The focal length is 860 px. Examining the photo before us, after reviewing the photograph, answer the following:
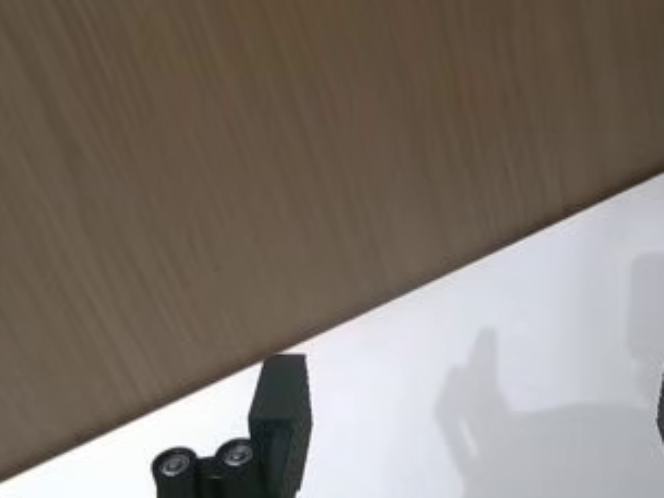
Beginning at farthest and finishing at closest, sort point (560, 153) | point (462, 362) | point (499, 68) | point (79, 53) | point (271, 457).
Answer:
point (560, 153)
point (499, 68)
point (462, 362)
point (79, 53)
point (271, 457)

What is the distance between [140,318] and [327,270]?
8.7 centimetres

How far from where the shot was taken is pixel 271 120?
0.373 metres

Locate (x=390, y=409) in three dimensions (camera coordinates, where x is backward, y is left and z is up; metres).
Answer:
(-0.362, -0.025, -0.067)

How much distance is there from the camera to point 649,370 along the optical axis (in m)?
0.331

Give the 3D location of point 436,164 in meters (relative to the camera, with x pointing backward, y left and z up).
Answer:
(-0.409, -0.050, 0.041)

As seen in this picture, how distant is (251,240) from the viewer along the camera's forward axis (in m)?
0.395

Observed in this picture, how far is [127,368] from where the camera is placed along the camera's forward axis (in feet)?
1.320

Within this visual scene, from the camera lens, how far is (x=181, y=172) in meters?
0.372

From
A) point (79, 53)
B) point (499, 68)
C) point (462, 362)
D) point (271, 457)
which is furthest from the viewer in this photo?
point (499, 68)

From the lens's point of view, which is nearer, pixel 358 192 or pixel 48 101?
pixel 48 101

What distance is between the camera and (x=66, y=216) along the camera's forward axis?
36.4 cm

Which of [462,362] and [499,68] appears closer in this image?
[462,362]

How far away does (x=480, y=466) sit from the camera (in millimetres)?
320

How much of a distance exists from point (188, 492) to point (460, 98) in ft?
0.919

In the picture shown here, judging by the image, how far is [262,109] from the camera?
371mm

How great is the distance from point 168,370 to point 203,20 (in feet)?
0.527

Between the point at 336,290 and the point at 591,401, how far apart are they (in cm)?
14.1

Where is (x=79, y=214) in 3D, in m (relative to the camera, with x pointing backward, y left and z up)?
(-0.366, 0.101, 0.015)

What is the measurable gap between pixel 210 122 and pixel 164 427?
0.139 m

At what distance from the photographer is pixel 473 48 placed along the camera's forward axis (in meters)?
0.389

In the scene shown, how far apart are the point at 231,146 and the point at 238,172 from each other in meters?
0.012

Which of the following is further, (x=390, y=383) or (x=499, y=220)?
(x=499, y=220)
